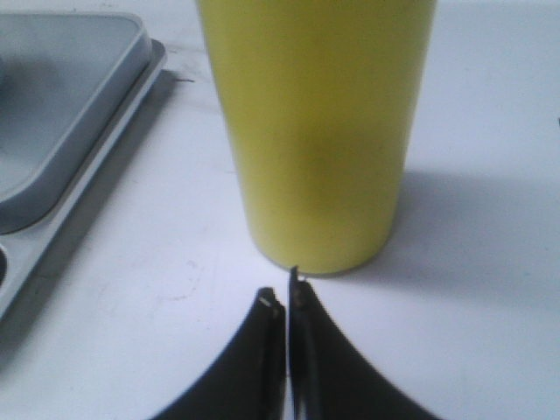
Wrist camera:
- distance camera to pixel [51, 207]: 17.6 centimeters
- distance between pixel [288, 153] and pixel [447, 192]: 10.3 centimeters
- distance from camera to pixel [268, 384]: 7.0 centimeters
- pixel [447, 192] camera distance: 19.7 centimeters
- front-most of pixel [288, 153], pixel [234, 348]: Pixel [234, 348]
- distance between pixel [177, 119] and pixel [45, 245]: 10.7 centimeters
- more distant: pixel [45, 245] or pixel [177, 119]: Pixel [177, 119]
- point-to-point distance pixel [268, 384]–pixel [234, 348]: 1.4 centimeters
